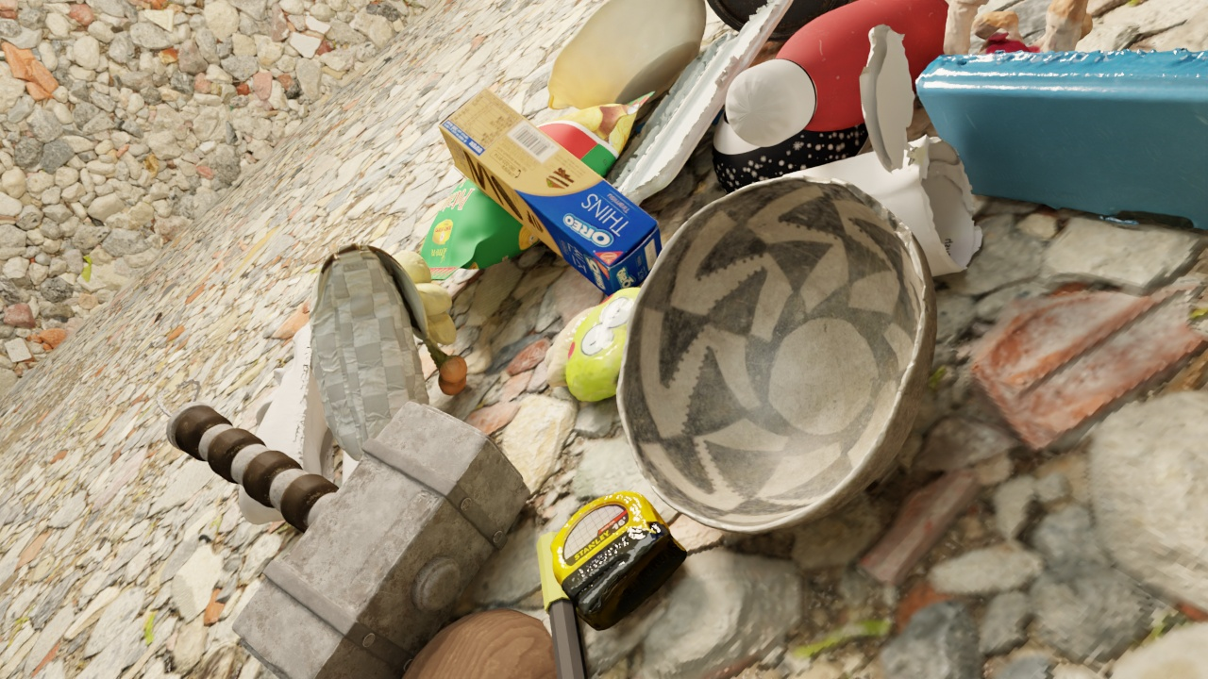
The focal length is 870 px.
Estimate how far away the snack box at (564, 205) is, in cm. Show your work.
Edges: (453, 112), (649, 272)
Real span across the view ≈ 20.3 cm
Span in pixels = √((649 − 453)² + (272 − 112)²) = 253 px
Distance from the camera = focal length × real span / span in pixels = 870 × 20.3 / 253 = 69.8 cm
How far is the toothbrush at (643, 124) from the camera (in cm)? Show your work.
Edges: (632, 129), (723, 116)
Real span across the view ≈ 8.6 cm
Span in pixels = √((723 − 632)² + (129 − 116)²) = 92 px
Distance from the camera = focal length × real span / span in pixels = 870 × 8.6 / 92 = 81.3 cm
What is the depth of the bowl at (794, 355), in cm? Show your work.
Edges: (774, 178), (774, 529)
Real span across the view ≈ 17.8 cm
Span in pixels = 529 − 178 = 351 px
Distance from the camera = focal length × real span / span in pixels = 870 × 17.8 / 351 = 44.1 cm
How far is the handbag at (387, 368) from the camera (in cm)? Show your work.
Edges: (358, 245), (358, 459)
Real span across the view ≈ 17.5 cm
Span in pixels = 459 − 245 = 214 px
Distance from the camera = focal length × real span / span in pixels = 870 × 17.5 / 214 = 71.1 cm
